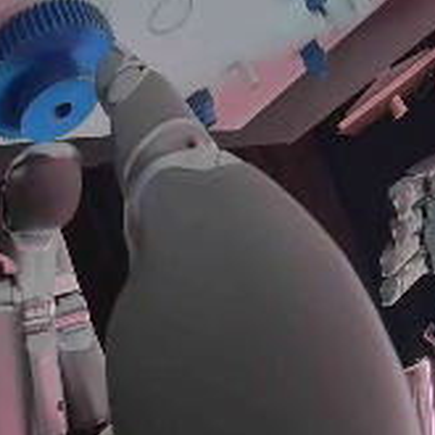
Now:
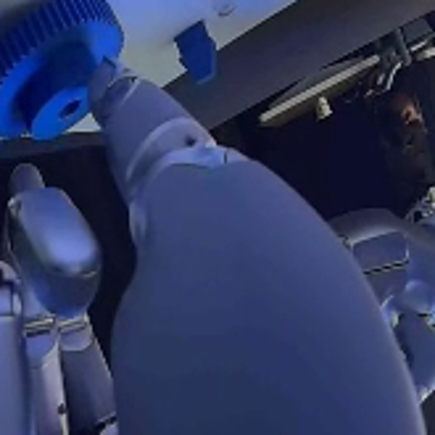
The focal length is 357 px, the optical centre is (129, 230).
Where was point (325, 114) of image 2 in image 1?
[401, 113]
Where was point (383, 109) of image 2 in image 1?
out of view
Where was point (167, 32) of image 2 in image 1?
[296, 49]
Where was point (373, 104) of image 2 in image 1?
out of view
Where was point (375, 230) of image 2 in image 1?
out of view
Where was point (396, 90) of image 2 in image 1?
out of view
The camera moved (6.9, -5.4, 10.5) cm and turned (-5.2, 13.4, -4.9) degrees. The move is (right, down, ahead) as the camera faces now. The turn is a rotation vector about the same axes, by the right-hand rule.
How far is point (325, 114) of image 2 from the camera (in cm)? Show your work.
Same point in image 1: (401, 113)
Lens distortion: too large to triangulate
Depth ≈ 180.6 cm
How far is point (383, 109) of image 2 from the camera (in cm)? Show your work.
Same point in image 1: out of view, so can't triangulate
Depth ≈ 153.6 cm
